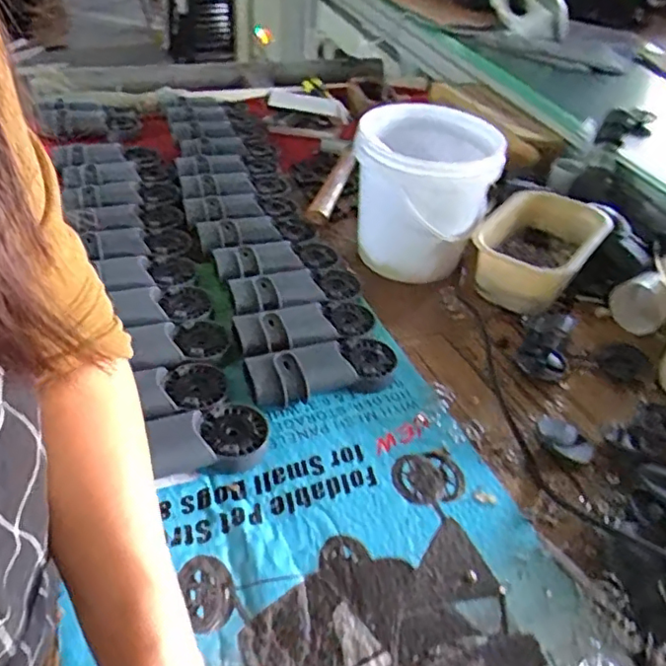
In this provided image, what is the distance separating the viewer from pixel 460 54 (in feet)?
4.097

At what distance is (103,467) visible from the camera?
29.4 cm

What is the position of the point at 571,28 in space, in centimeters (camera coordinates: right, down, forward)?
(52.0, -66.4, 131.2)

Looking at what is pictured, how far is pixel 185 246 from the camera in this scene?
77.5 centimetres

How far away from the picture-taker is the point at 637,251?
2.731ft

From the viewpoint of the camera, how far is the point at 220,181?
882 millimetres

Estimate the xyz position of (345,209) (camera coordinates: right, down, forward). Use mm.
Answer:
(20, -191, 925)

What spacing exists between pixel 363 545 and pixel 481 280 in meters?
0.395

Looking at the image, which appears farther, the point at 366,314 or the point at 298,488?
the point at 366,314

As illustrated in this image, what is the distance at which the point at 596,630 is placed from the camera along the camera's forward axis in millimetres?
458

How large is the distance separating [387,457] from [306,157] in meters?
0.640

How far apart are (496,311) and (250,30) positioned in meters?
2.141

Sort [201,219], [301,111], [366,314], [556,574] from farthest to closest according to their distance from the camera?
1. [301,111]
2. [201,219]
3. [366,314]
4. [556,574]

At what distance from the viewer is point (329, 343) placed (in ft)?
2.084

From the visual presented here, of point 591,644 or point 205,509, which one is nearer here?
point 591,644

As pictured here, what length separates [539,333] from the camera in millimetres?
715

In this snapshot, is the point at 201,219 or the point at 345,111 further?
the point at 345,111

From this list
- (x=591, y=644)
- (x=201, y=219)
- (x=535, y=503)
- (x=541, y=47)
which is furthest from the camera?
(x=541, y=47)

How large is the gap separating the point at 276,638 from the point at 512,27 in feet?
4.272

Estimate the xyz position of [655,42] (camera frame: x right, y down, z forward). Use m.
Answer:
(0.680, -0.611, 1.271)

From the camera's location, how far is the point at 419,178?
0.687 meters

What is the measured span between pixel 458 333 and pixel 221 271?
0.299 meters

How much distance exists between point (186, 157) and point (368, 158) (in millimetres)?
356
